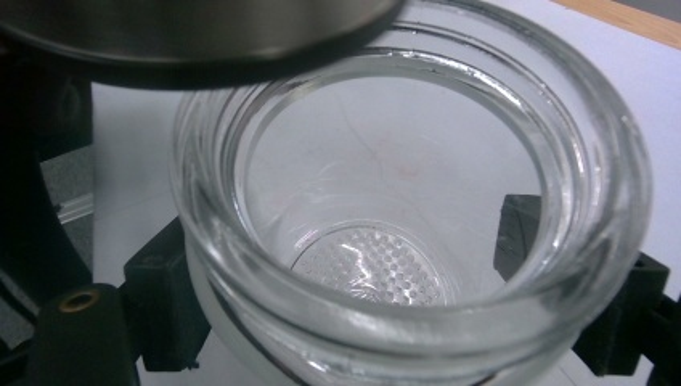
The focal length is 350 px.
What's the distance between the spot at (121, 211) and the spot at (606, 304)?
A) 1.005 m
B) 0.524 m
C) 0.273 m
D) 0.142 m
C)
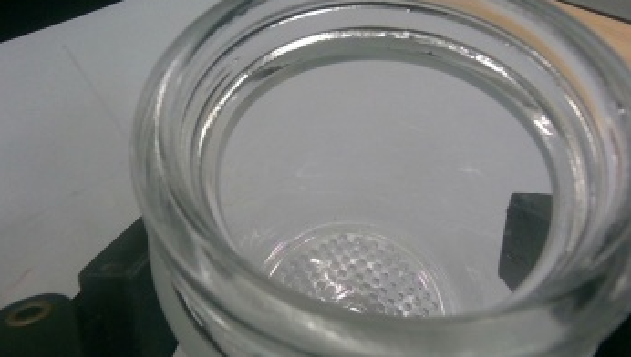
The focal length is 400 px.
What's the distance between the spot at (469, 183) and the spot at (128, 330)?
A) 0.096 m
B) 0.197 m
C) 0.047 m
B)
